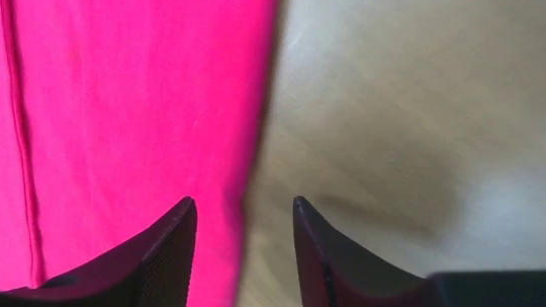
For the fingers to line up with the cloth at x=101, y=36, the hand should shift 0.063 m to the left.
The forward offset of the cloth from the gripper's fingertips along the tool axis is 0.071 m.
